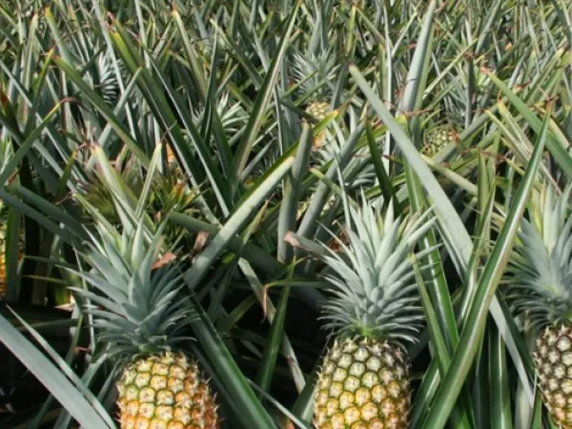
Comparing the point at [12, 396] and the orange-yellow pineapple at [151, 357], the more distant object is the point at [12, 396].
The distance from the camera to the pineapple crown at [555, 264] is 1.02 meters.
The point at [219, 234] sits 1.06 meters from the camera.
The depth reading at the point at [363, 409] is 0.93 meters.
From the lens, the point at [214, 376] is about 1.00 meters away.
